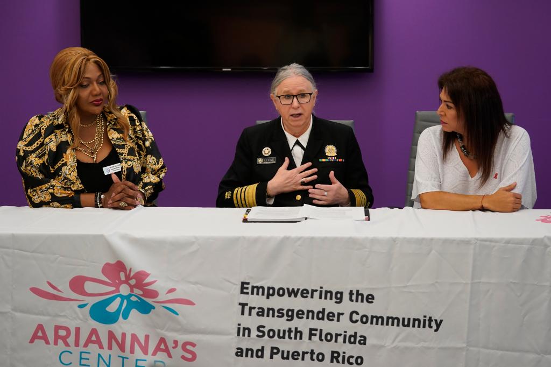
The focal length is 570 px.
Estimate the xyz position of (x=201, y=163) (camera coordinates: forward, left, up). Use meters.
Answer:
(4.35, 0.56, 0.15)

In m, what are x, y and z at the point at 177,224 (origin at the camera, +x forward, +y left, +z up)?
(1.96, 0.33, -0.14)

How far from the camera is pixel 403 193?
4.32 m

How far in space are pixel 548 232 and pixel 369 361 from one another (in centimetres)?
70

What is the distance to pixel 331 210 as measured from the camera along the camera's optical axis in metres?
2.12

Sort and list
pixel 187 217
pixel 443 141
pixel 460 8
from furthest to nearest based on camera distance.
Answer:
pixel 460 8
pixel 443 141
pixel 187 217

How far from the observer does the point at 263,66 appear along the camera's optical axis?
4160 millimetres

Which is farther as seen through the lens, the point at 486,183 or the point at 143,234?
the point at 486,183

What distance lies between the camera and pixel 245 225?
6.38 feet

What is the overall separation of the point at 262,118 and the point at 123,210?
220 centimetres

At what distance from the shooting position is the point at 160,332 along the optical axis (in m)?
1.83

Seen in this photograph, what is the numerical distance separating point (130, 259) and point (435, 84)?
2.97 m

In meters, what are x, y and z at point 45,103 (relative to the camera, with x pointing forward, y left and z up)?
(4.34, 1.74, 0.60)

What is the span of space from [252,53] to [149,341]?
2.75m

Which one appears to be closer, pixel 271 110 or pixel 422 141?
pixel 422 141

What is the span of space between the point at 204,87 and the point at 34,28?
4.39ft

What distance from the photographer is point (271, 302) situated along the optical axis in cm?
180

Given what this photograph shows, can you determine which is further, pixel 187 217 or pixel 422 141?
pixel 422 141

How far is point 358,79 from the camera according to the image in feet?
13.7

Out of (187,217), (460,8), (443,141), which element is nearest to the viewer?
(187,217)

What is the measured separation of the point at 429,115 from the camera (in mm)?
3311

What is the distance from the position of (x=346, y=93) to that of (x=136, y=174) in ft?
6.77

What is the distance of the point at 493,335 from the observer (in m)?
1.76
